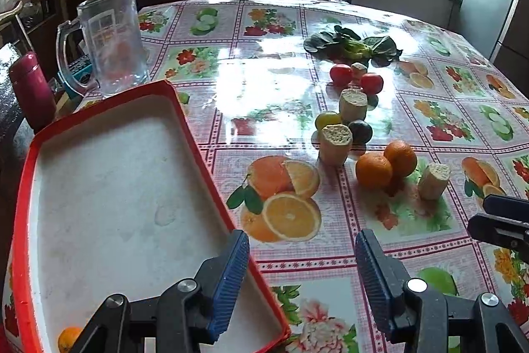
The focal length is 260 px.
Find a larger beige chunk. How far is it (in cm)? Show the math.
Position in the image: (352, 100)
Edge pixels: (339, 105), (367, 105)
Apparent span = 367 - 339 = 28 px
Actual span ≈ 3.2 cm
Depth = focal length * actual span / apparent span = 260 * 3.2 / 28 = 29.7 cm
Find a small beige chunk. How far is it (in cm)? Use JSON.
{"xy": [434, 180], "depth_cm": 21.7}
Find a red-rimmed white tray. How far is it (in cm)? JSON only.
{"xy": [121, 208], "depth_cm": 18.7}
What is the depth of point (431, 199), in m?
0.235
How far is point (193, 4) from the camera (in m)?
0.415
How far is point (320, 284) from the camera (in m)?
0.173
